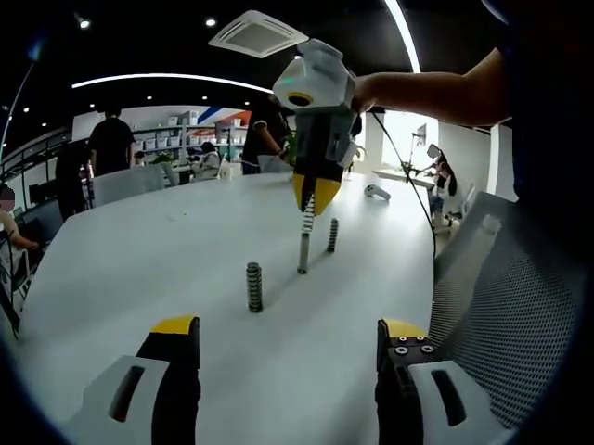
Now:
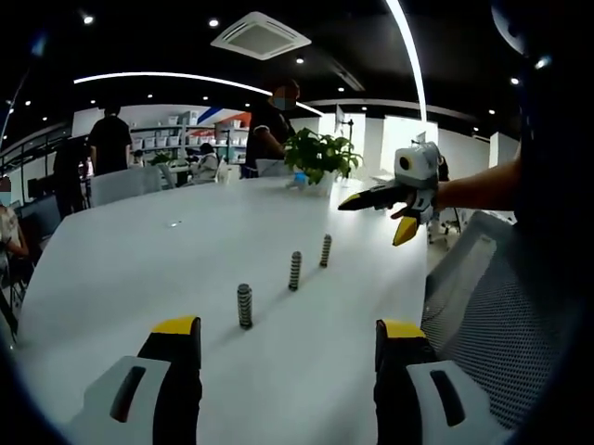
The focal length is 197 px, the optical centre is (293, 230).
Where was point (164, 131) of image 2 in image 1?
[165, 132]
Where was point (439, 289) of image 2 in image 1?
[446, 274]
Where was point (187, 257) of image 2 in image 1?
[192, 247]
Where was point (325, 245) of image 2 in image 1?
[332, 229]
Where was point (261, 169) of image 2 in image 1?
[262, 164]
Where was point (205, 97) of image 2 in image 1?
[204, 97]
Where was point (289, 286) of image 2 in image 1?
[297, 269]
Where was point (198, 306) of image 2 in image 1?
[202, 295]
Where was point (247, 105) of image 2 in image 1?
[246, 103]
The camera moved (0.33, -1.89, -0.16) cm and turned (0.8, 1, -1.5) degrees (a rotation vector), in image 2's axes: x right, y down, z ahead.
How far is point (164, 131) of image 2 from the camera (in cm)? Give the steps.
Same point in image 1: (165, 132)
Lens distortion: too large to triangulate
Depth by eye ≈ 402.5 cm
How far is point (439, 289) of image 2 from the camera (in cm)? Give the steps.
Same point in image 1: (446, 274)
Lens distortion: too large to triangulate
Depth by eye ≈ 25.8 cm
